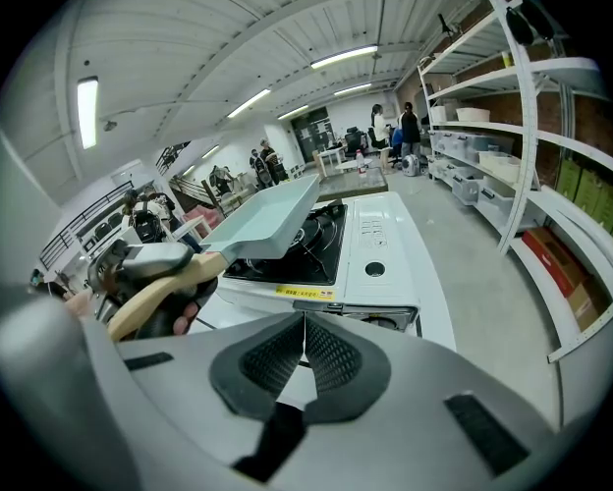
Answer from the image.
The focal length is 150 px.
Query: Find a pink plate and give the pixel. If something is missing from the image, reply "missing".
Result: missing
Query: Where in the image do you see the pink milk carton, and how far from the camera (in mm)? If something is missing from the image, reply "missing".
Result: missing
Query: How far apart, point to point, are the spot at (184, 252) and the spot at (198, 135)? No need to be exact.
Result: approximately 5338 mm
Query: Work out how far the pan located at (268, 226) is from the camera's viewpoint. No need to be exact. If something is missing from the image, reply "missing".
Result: approximately 258 mm
